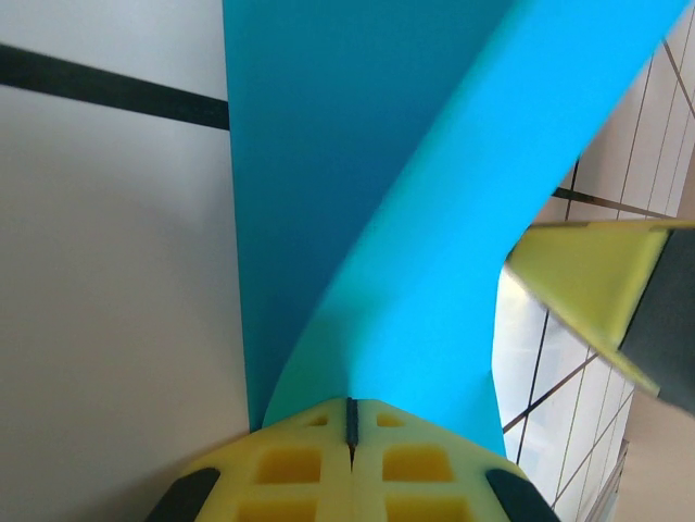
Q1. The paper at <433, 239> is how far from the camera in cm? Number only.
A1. 9.8

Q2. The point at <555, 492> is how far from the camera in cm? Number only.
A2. 28.6

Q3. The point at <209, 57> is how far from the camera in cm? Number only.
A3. 5.8

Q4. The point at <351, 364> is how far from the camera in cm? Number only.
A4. 9.1

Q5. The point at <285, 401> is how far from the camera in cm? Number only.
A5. 8.1

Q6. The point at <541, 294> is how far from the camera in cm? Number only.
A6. 13.4

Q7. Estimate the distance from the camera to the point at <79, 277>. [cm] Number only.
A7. 5.2

